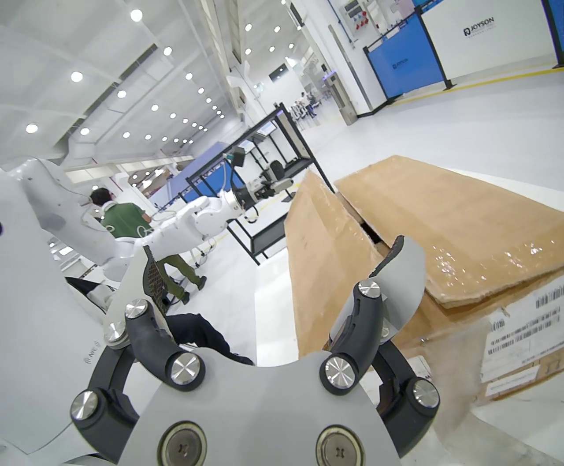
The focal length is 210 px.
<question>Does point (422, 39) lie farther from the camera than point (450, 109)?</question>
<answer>yes</answer>
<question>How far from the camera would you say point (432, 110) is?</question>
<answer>7.9 ft</answer>
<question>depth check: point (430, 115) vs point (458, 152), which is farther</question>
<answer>point (430, 115)</answer>
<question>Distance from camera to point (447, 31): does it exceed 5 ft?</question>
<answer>yes</answer>
